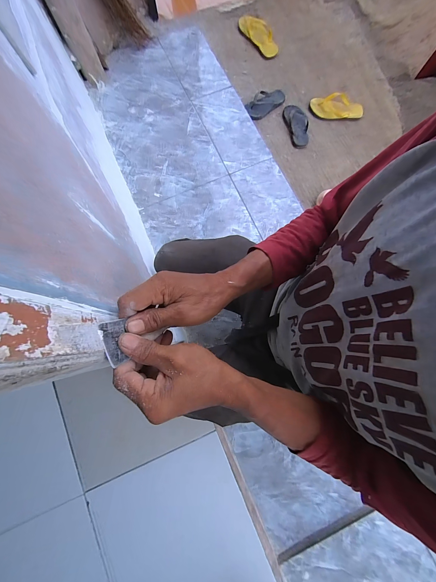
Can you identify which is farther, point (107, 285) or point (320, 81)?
point (320, 81)

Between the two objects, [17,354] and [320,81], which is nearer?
[17,354]

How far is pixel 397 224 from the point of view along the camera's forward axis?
20.4 cm

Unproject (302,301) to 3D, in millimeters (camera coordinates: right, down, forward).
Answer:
(126, 16, 341)

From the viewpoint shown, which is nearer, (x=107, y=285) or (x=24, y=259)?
(x=24, y=259)

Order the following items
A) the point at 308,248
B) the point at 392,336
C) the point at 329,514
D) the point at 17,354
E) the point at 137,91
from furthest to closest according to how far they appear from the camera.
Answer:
the point at 137,91
the point at 329,514
the point at 308,248
the point at 392,336
the point at 17,354

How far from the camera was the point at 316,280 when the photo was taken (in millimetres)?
314

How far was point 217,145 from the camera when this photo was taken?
0.941 meters

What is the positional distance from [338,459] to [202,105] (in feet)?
4.061

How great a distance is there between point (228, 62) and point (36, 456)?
1718mm

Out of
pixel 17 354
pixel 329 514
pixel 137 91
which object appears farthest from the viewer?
pixel 137 91

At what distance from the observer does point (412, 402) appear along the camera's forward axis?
177 millimetres

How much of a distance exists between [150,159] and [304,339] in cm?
93.3

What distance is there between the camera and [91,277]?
10.11 inches

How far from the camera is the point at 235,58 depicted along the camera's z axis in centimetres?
107.2

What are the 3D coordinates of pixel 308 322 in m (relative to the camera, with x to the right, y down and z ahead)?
(0.128, 0.044, 0.320)

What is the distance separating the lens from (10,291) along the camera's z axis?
14.0 centimetres

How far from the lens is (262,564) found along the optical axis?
0.627m

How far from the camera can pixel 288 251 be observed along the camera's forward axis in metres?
0.339

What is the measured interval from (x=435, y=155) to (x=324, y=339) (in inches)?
8.26

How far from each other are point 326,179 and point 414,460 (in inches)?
42.42

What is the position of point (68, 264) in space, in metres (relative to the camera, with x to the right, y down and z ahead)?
(-0.142, -0.025, 0.216)

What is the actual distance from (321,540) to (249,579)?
0.739 feet
